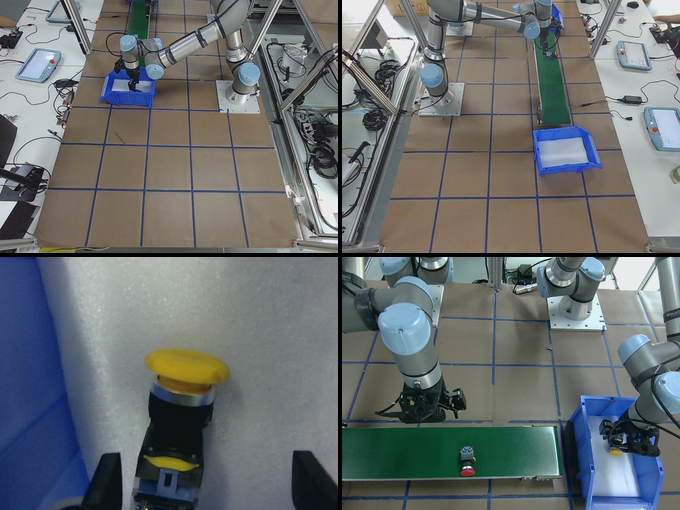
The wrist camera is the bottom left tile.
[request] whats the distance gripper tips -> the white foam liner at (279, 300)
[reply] Around 8.6 cm to the white foam liner at (279, 300).
